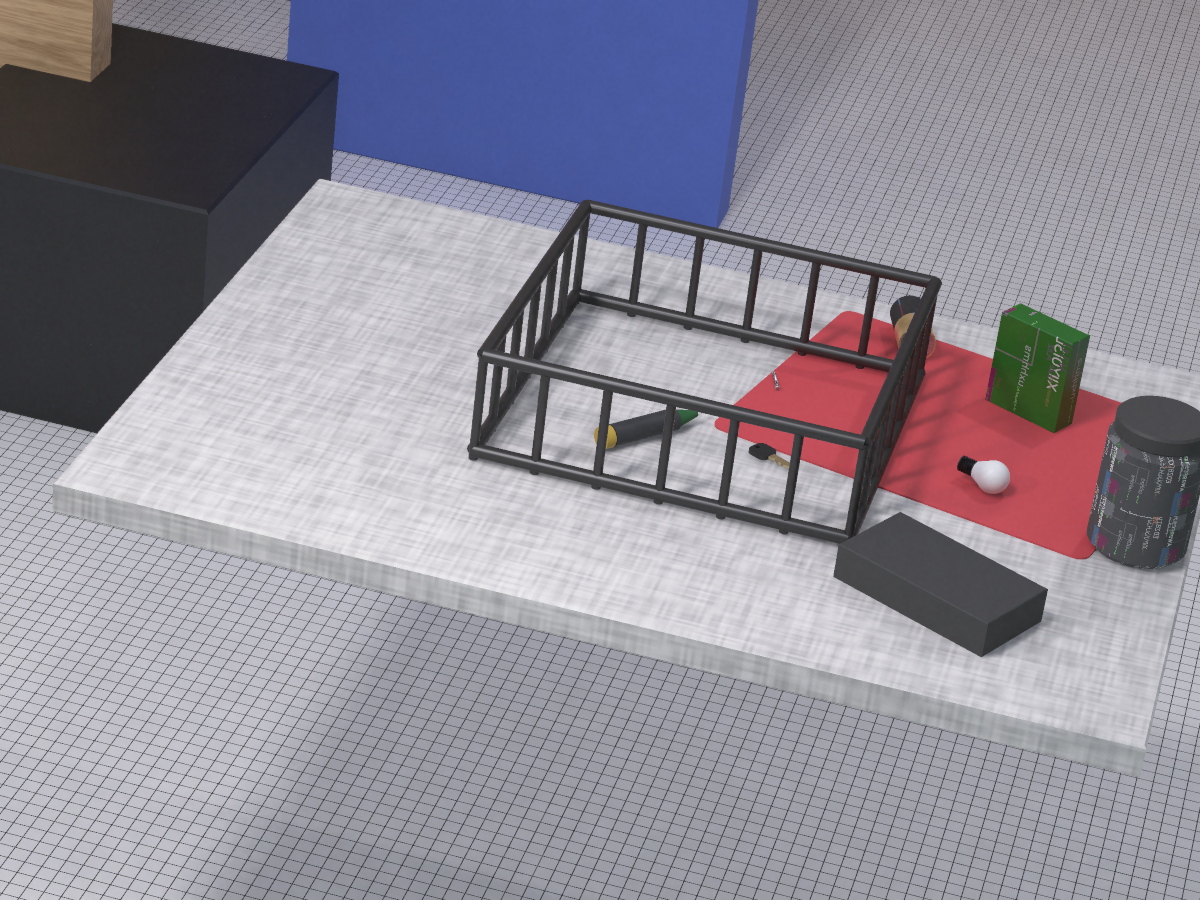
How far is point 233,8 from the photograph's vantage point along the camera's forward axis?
5.034 m

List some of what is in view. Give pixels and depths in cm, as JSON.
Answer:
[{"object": "bulb", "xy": [986, 474], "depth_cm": 266.0}, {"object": "key", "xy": [767, 454], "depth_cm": 268.4}]

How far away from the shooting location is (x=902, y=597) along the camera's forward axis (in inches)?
98.35

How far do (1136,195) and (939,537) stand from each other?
2.354 metres

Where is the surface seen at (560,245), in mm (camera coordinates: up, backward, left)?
(171, -2758, 33)

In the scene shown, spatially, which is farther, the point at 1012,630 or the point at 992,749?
the point at 992,749

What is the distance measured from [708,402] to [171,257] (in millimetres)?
1337

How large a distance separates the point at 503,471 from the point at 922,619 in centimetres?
36.3

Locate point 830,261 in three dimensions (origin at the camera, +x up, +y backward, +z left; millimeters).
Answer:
(159, -2796, -195)

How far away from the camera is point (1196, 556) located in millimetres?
3925

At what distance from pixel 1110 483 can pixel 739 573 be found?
30.3cm

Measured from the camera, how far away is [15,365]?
3.872m

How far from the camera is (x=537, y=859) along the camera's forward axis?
10.726 ft

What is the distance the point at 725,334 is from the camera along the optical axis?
285.7cm

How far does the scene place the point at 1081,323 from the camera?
442.5cm

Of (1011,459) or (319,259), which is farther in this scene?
(319,259)

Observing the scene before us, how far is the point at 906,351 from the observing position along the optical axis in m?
2.660

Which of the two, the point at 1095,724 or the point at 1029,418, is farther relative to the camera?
the point at 1029,418
